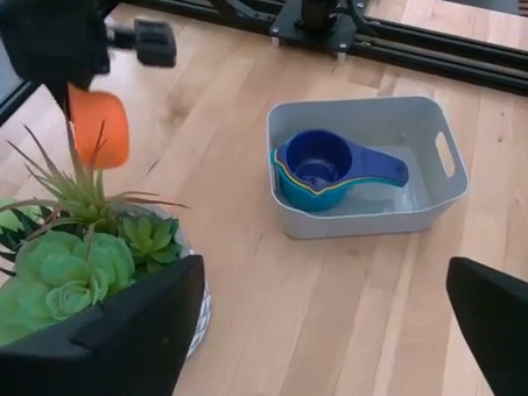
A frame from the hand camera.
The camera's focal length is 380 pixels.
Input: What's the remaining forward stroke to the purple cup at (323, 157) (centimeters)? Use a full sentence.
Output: In the gripper's forward direction, the gap from the tips to the purple cup at (323, 157) measures 34.0 centimeters.
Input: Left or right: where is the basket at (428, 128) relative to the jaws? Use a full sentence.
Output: To center on the basket at (428, 128), the arm must translate right.
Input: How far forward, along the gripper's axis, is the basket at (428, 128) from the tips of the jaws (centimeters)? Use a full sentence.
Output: Along where the gripper points, the separation between its tips and the basket at (428, 128) is 36.1 centimeters.
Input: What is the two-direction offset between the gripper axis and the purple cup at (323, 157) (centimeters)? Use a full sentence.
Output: Aligning the claw with the purple cup at (323, 157) in gripper coordinates takes 3.2 centimeters right and 4.3 centimeters down.
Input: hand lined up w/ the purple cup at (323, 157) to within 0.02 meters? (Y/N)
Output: N
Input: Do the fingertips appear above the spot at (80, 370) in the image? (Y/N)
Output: Y.
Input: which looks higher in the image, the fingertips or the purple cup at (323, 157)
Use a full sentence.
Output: The purple cup at (323, 157) is higher in the image.
